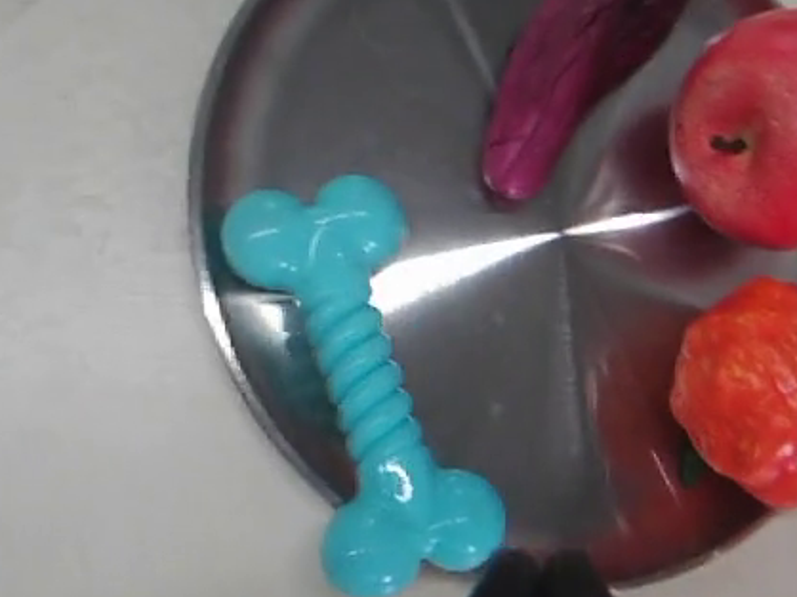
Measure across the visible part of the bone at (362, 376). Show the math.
True span ≈ 12.0 cm
Edges: (307, 203), (422, 563)
Span in the image = sqrt((422 - 307)^2 + (563 - 203)^2) = 378 px
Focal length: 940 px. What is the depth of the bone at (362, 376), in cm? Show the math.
Depth = focal length * true span / span in the image = 940 * 12.0 / 378 = 29.8 cm
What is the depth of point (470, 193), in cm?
34.7
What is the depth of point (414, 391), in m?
0.332
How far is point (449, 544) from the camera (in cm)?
29.5
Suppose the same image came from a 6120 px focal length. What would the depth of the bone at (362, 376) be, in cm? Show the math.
Depth = focal length * true span / span in the image = 6120 * 12.0 / 378 = 194.3 cm
